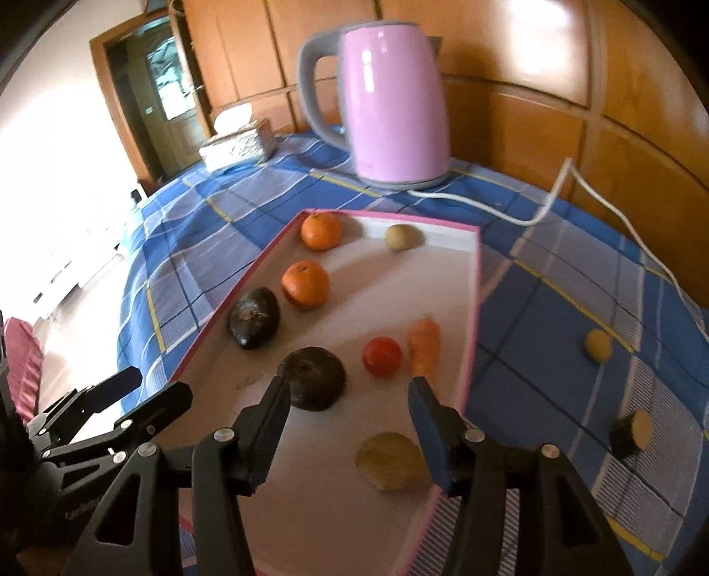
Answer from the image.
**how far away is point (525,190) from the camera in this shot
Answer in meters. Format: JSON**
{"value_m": 0.315}

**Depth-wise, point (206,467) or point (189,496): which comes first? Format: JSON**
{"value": "point (206,467)"}

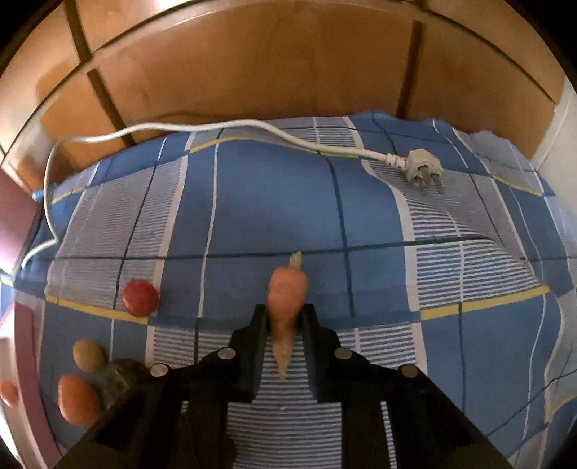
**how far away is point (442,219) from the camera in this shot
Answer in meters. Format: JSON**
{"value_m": 0.119}

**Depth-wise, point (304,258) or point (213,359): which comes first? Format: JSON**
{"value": "point (213,359)"}

